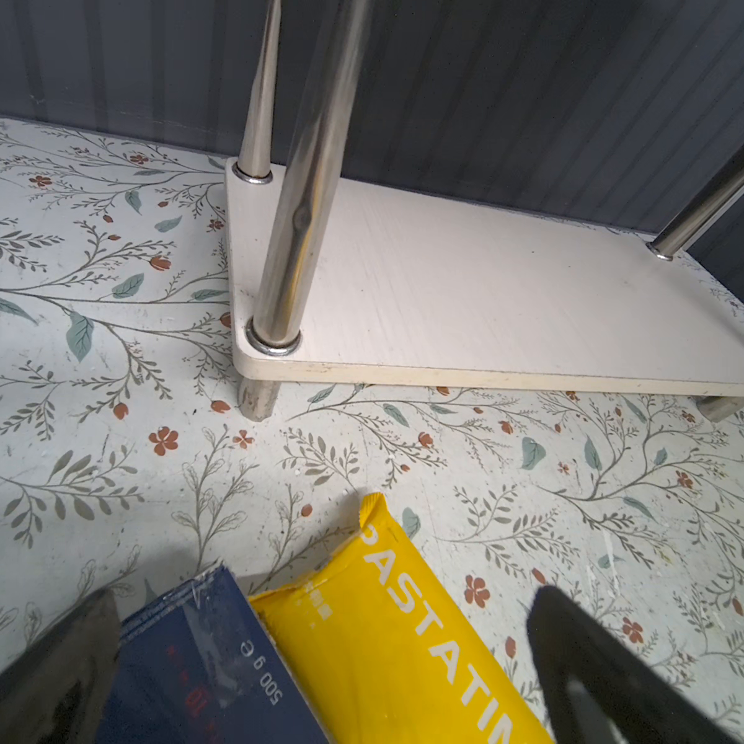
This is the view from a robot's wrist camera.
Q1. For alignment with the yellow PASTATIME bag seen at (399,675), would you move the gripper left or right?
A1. right

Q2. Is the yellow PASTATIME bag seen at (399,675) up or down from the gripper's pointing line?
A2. down

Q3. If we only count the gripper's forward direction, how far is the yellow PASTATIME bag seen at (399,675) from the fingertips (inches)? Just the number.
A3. 1.8

